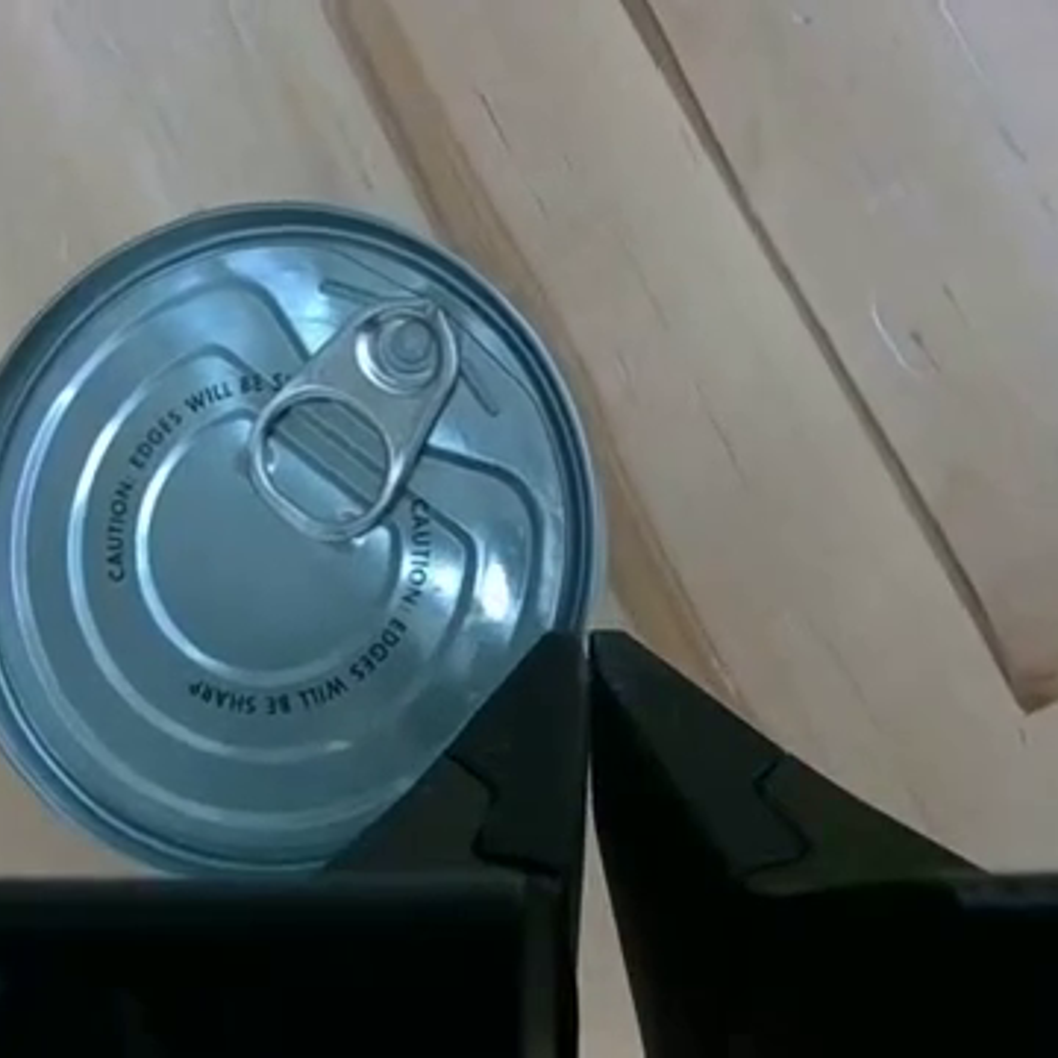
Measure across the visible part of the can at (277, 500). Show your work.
Real size ≈ 8.4 cm
Edge pixels: (7, 754), (497, 294)
Size in pixels = sqrt((497 - 7)^2 + (754 - 294)^2) = 672 px
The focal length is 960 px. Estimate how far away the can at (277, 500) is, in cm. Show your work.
Distance from the camera = focal length * real size / size in pixels = 960 * 8.4 / 672 = 12.0 cm
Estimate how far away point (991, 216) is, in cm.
14.0
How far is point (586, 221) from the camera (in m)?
0.150
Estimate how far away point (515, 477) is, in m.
0.124
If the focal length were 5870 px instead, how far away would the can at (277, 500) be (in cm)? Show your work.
Distance from the camera = focal length * real size / size in pixels = 5870 * 8.4 / 672 = 73.4 cm
